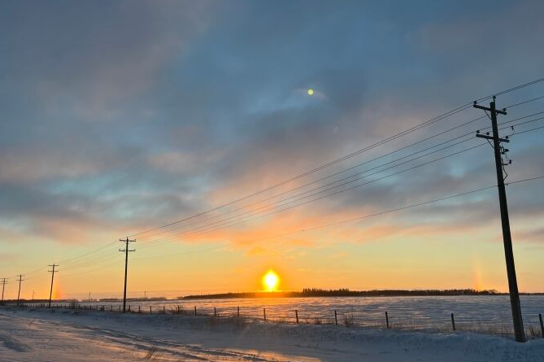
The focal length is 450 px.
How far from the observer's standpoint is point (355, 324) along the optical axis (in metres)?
36.5

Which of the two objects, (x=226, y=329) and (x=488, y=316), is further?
(x=488, y=316)

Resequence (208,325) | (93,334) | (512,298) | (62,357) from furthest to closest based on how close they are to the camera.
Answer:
(208,325), (93,334), (512,298), (62,357)

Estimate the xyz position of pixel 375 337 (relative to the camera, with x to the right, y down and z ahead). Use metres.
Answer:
(6.29, 9.51, 26.94)

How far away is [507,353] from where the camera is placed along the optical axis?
20.2m

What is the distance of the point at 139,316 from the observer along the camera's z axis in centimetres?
5671

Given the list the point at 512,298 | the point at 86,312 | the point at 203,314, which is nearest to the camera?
the point at 512,298

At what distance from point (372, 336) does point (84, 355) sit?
638 inches

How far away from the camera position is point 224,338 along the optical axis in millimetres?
32602

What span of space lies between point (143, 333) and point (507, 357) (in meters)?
27.2

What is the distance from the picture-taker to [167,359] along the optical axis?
1984 cm

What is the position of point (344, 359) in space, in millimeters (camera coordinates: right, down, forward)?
(3436, 8449, 21049)

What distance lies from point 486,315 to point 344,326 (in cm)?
2715

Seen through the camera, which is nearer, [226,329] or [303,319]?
[226,329]

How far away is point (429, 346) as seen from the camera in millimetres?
23130

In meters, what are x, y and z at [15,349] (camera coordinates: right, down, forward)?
(-11.99, 7.91, 21.34)

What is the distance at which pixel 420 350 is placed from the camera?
2307cm

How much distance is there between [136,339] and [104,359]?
12.9 meters

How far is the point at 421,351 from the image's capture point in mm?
22774

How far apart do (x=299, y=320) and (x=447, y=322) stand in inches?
569

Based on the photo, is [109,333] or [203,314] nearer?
[109,333]

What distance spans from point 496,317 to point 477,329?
61.3 feet

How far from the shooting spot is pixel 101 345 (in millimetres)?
25751
